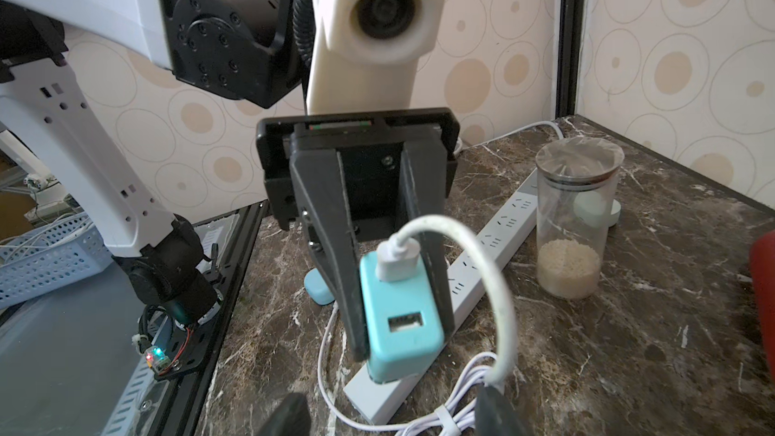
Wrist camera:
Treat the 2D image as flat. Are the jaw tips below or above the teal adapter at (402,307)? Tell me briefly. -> The jaw tips appear below the teal adapter at (402,307) in the 2D image.
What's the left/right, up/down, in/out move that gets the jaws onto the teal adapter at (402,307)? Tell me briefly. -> 0.3 centimetres right, 1.4 centimetres up and 2.6 centimetres forward in the hand's frame.
